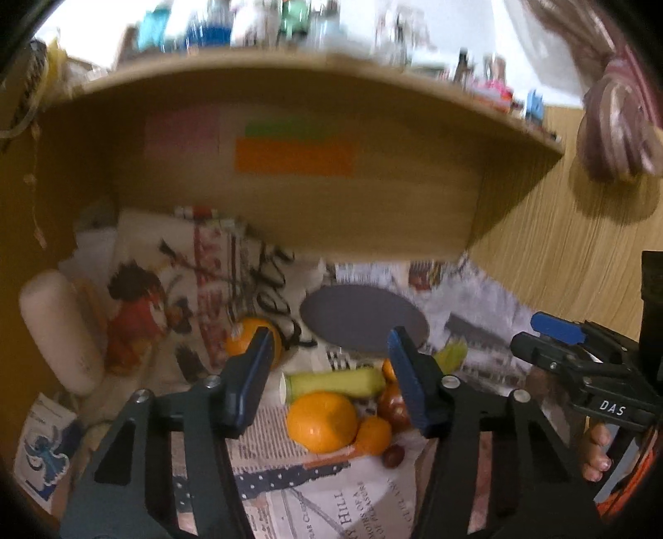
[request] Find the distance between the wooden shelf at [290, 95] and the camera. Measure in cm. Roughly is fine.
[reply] 30 cm.
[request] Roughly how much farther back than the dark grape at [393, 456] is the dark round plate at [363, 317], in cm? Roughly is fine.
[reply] 22 cm.
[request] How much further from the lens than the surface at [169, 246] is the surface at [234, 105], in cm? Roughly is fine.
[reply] 5 cm.
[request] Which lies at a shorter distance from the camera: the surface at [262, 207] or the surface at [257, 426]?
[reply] The surface at [257, 426].
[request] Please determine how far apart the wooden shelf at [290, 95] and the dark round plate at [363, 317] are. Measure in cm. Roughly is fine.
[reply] 35 cm.
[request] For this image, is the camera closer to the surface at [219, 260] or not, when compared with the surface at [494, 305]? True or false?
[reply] True.
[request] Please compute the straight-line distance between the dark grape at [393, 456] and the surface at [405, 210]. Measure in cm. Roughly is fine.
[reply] 43 cm.
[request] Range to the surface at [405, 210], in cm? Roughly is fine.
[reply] 49 cm.
